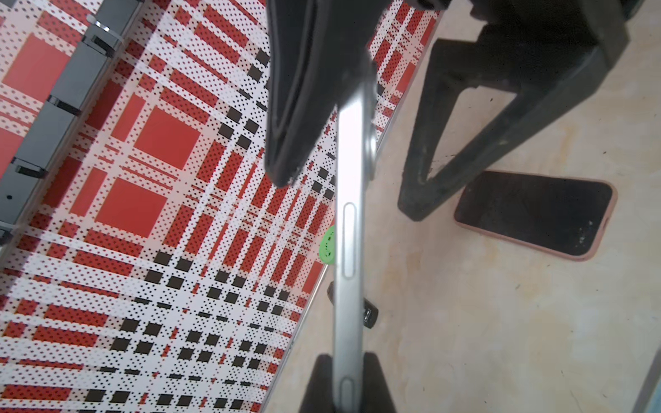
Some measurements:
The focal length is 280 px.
Q: Looking from the camera, how much further away is point <181, 339> than the phone at <349, 230> (centimetres)?
A: 45.4 centimeters
Q: Looking from the camera, how much further away is point <17, 390> than point <285, 130> (centimetres)?
A: 34.0 centimeters
Q: Looking from the camera, how much further away is point <28, 123> than point <366, 388> (centimetres)?
A: 31.6 centimeters
